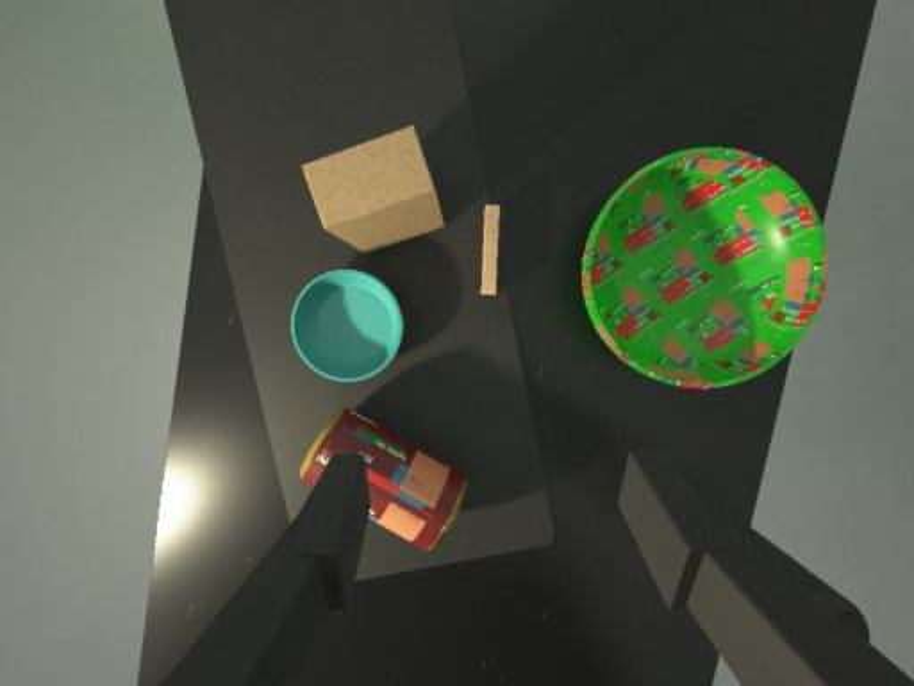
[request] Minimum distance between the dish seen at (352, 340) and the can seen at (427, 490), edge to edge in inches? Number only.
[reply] 0.9
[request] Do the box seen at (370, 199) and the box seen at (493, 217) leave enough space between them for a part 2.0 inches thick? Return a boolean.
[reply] false
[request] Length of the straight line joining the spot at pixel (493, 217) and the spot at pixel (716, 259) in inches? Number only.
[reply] 7.7
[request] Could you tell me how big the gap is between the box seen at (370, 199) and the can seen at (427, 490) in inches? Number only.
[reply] 5.2
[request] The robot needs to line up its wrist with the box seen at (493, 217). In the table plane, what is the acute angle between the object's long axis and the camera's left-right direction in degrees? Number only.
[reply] 88
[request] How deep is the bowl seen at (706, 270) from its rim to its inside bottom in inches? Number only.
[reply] 2.0
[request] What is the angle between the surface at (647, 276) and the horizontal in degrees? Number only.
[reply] 0
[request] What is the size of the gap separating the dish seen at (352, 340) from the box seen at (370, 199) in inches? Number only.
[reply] 0.7
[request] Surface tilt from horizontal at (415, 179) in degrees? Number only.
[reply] 0
